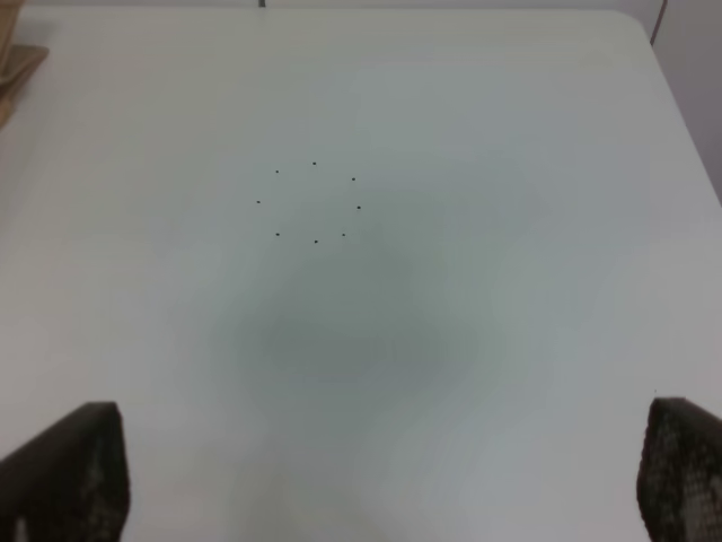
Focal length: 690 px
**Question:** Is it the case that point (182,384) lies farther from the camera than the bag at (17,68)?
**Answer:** no

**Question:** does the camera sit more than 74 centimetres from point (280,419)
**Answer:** no

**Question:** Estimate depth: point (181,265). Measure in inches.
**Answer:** It's roughly 17.7 inches from the lens.

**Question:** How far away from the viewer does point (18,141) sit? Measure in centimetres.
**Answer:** Estimated at 52.3 centimetres.

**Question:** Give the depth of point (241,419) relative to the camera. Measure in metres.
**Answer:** It's 0.378 metres away.

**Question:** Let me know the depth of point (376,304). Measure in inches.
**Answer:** 17.0 inches, roughly.

